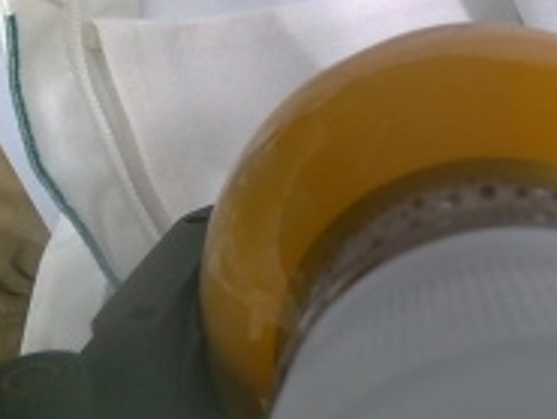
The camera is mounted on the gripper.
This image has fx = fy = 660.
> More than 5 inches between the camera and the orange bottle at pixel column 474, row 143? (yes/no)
no
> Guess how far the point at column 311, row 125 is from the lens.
8.9 centimetres
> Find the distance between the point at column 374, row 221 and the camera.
8.4 centimetres
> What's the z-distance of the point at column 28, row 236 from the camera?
40.2 centimetres
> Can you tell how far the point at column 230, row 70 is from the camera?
24.2 centimetres
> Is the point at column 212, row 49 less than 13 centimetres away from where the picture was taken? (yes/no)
no
